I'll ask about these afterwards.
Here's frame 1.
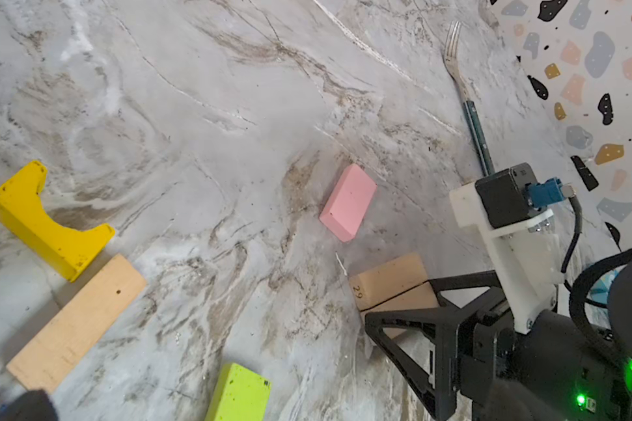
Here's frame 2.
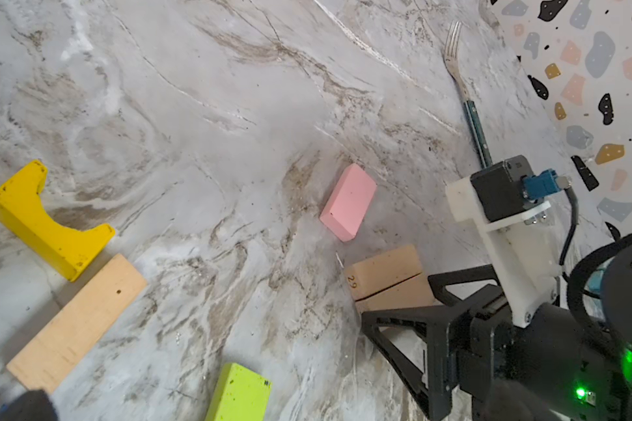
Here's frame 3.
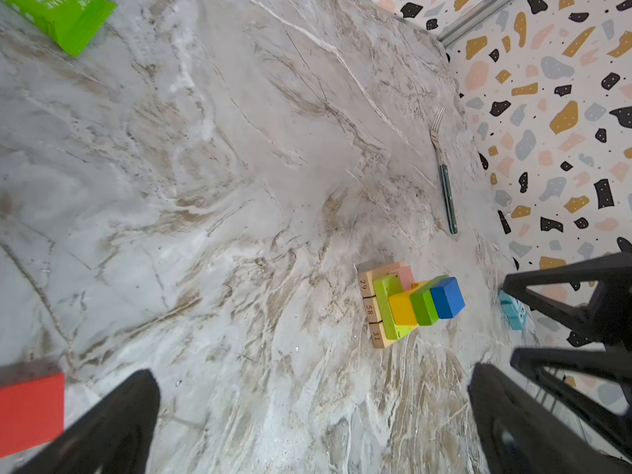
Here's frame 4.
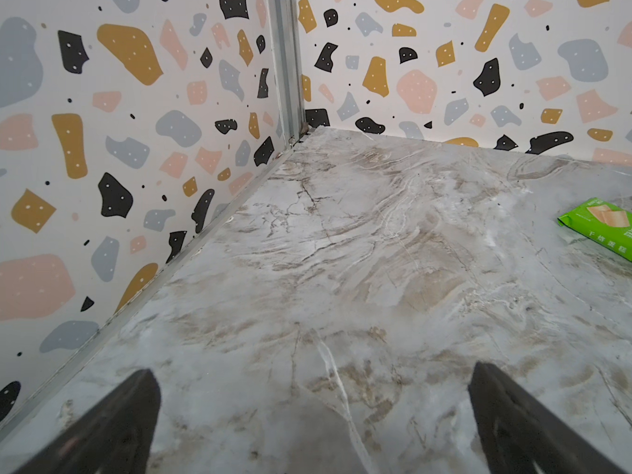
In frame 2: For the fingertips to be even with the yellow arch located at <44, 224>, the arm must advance 134 mm.
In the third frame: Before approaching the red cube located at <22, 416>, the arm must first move 148 mm to the left and 72 mm down.
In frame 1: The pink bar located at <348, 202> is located 280 mm from the end effector's fingertips.
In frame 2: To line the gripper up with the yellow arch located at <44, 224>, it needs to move 119 mm to the left.
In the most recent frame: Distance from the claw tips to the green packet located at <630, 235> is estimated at 324 mm.
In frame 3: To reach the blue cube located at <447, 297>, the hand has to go right.
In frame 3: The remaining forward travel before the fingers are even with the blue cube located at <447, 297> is 174 mm.
